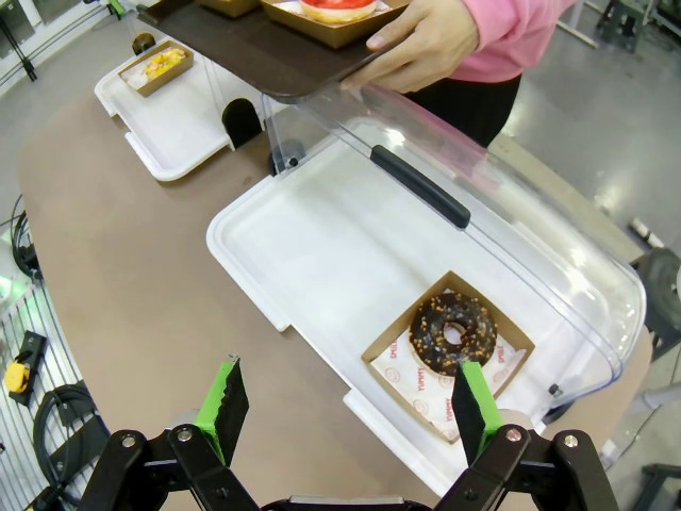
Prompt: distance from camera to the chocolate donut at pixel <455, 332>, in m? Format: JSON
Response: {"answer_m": 0.393}

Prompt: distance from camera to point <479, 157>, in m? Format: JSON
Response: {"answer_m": 0.319}

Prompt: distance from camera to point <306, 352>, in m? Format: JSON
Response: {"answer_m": 0.424}

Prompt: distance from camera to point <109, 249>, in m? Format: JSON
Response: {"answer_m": 0.504}

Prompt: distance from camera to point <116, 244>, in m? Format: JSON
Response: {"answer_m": 0.507}

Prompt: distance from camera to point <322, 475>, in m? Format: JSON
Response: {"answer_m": 0.362}

